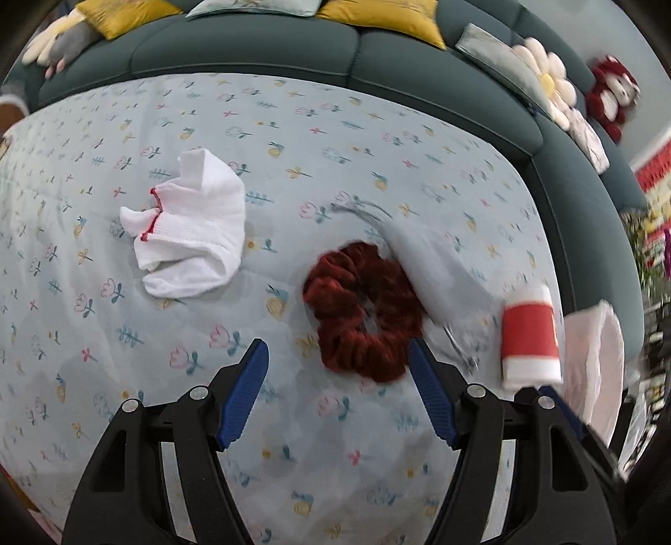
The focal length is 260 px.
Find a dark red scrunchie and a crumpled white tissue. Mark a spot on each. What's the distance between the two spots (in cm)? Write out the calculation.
Dark red scrunchie: pixel (363, 310), depth ≈ 14.7 cm
Crumpled white tissue: pixel (191, 227), depth ≈ 14.1 cm
Gap in the image plane ≈ 11.7 cm
Depth gap = 14.7 - 14.1 = 0.6 cm
Distance = √(gap in the image plane² + depth gap²) = √(11.7² + 0.6²) = 11.7 cm
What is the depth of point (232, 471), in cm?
11.0
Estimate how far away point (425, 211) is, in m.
0.214
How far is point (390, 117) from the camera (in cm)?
26.2
